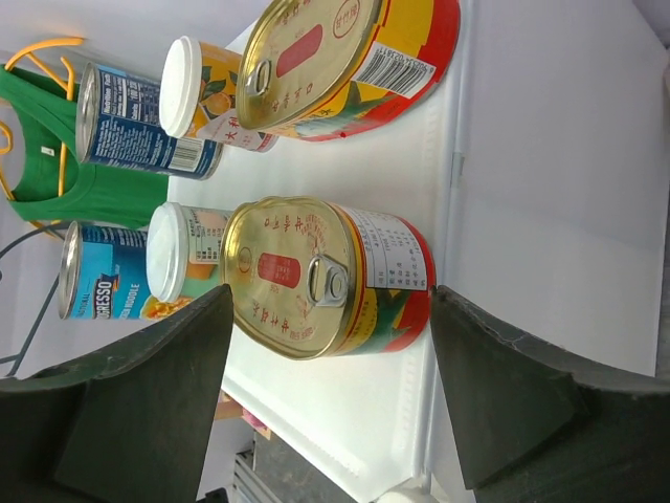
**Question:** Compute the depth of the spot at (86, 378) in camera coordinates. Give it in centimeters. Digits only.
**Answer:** 6.9

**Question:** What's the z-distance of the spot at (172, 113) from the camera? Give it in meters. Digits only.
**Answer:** 0.273

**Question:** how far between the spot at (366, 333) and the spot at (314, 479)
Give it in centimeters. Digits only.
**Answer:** 68.5

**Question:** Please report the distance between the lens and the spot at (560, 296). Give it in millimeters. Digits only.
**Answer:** 237

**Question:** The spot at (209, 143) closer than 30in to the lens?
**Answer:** Yes

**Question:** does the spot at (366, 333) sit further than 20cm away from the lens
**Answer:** No

